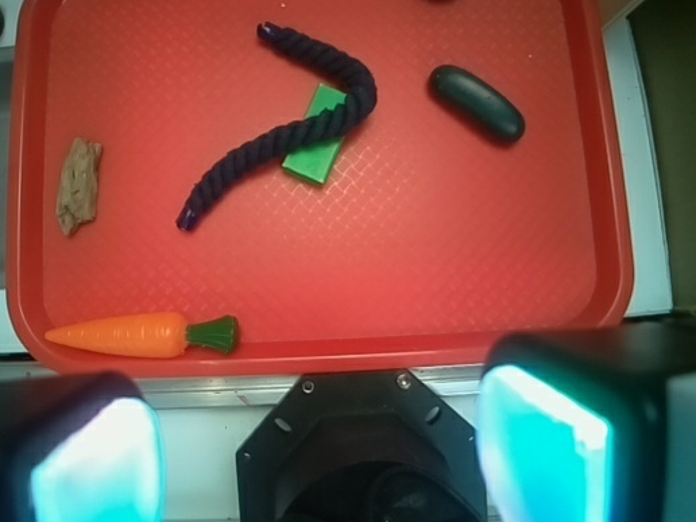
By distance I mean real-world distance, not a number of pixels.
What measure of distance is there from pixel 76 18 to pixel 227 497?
0.360 metres

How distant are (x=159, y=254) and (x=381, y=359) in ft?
0.540

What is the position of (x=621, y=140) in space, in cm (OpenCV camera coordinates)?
(20.5, -8.9, 32.9)

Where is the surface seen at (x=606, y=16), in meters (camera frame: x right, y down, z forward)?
(0.192, -0.179, 0.314)

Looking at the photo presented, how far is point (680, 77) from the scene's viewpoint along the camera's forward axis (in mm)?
296

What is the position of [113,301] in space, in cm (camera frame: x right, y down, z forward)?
(-15.9, 2.8, 29.3)

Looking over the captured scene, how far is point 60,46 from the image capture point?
0.299m

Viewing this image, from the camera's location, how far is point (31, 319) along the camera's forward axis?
28.2cm

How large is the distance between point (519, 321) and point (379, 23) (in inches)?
9.29

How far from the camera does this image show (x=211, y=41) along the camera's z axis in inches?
12.07

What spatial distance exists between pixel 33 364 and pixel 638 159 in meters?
0.464

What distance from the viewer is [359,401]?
275mm

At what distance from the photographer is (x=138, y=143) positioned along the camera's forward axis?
0.299 m

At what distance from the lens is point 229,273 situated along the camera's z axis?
11.79 inches

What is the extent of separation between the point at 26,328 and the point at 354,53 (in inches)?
11.69

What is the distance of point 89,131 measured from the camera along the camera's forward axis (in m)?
0.298

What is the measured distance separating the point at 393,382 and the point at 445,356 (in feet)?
0.129

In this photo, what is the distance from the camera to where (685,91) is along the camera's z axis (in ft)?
0.963
